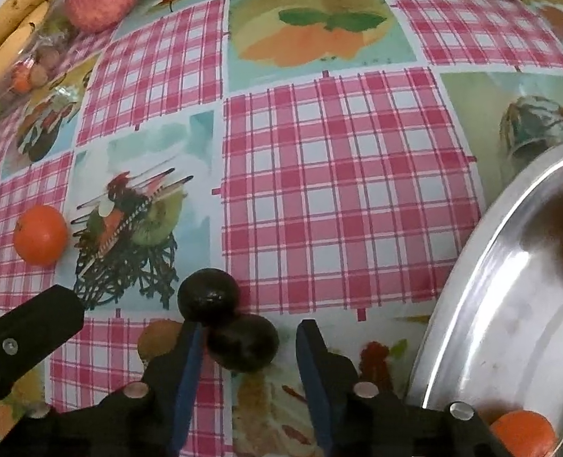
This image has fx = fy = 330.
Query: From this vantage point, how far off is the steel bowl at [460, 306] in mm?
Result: 91
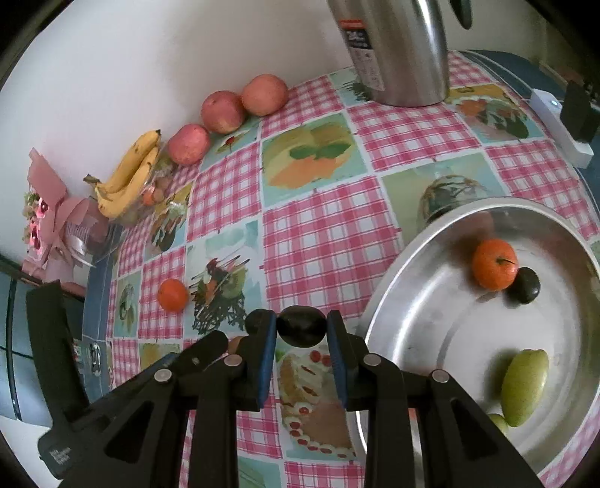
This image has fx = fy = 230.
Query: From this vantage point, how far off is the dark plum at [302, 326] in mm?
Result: 114
